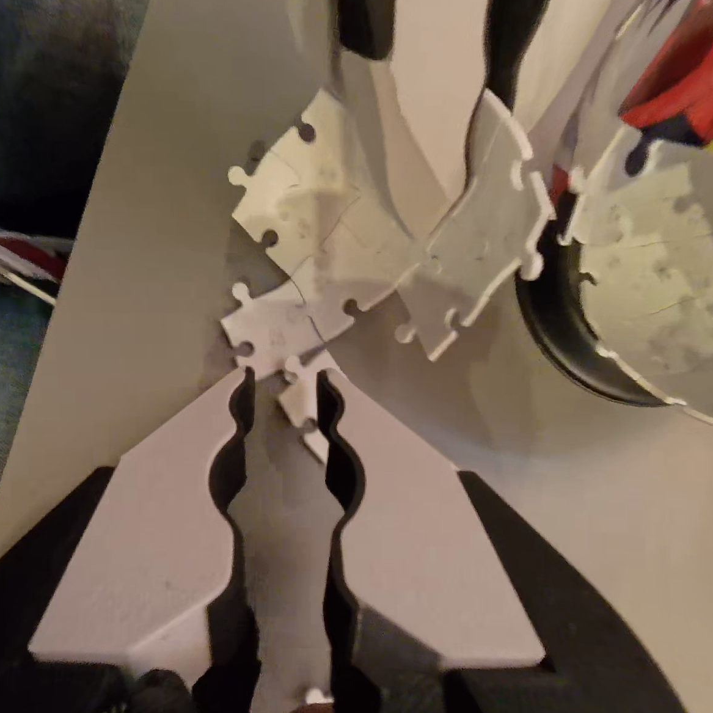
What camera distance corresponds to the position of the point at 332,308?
17.4cm

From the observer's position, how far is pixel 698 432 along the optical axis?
0.636 feet

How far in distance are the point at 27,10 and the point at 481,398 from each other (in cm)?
26.6

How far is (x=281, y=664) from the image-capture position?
147mm

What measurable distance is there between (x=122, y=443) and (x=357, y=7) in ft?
0.43

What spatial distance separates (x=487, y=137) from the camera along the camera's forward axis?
0.417ft

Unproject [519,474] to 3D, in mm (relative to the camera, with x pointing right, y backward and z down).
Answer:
(55, -178, 43)

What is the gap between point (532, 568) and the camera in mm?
76

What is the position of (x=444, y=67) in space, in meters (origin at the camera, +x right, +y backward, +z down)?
(0.016, -0.112, -0.056)

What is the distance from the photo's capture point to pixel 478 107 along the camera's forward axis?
125mm

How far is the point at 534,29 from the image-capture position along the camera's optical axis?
12.0cm

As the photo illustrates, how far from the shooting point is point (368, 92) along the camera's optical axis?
0.11 metres

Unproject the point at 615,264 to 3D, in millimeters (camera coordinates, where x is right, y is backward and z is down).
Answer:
(59, -131, -20)

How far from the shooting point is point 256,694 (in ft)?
0.47
